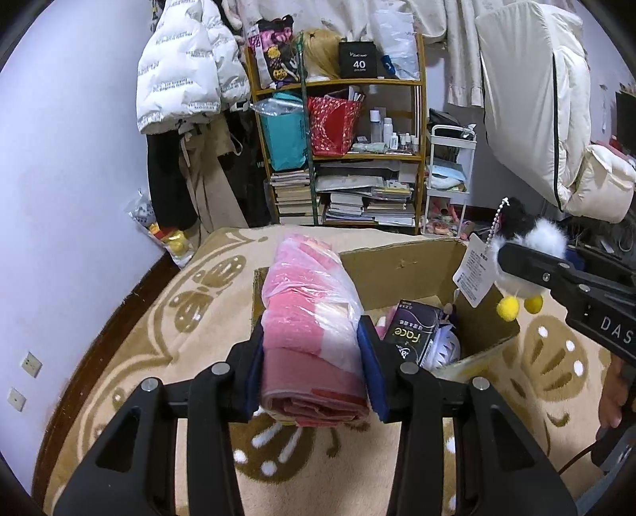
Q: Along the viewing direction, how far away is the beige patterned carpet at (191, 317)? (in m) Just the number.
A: 0.367
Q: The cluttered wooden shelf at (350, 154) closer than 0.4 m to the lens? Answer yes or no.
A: No
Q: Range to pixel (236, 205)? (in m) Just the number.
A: 1.054
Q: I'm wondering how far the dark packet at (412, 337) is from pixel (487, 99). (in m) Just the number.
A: 1.055
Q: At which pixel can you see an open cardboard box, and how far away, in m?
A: (402, 258), 0.271 m
